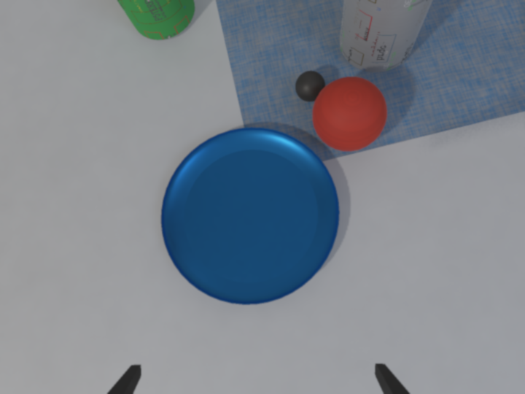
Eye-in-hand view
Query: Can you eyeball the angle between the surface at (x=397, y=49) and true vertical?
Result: 0 deg
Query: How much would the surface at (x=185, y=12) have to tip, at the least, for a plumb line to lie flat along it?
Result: 0 deg
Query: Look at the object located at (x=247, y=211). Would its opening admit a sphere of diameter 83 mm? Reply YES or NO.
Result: YES
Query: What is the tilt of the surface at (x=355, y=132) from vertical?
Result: 38 deg
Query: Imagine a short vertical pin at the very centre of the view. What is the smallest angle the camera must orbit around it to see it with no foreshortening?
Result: 75 deg
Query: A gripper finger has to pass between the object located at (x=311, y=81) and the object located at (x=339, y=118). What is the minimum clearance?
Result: 8 mm
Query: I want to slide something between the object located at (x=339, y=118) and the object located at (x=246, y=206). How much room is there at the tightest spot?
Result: 13 mm
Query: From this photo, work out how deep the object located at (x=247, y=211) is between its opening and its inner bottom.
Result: 11 mm
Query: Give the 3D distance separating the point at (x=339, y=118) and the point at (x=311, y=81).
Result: 66 mm
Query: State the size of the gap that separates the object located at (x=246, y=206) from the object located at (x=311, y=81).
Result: 40 mm
